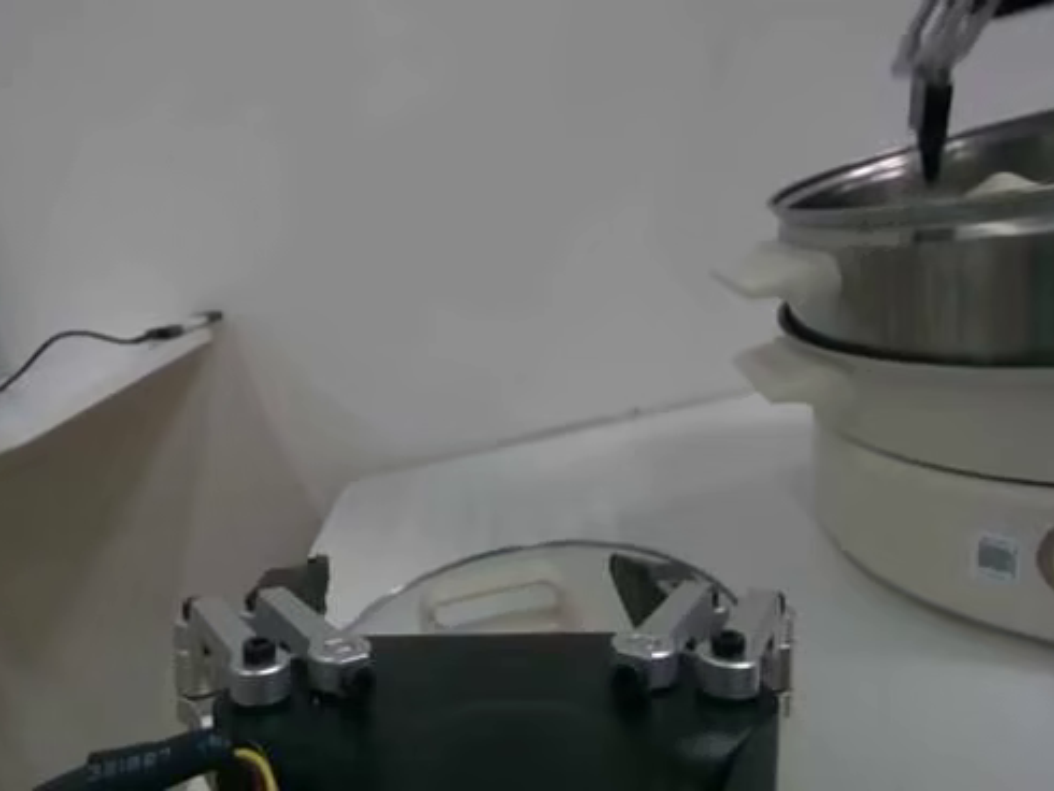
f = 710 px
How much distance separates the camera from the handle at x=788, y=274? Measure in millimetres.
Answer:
364 mm
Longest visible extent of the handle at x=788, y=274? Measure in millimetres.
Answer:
59 mm
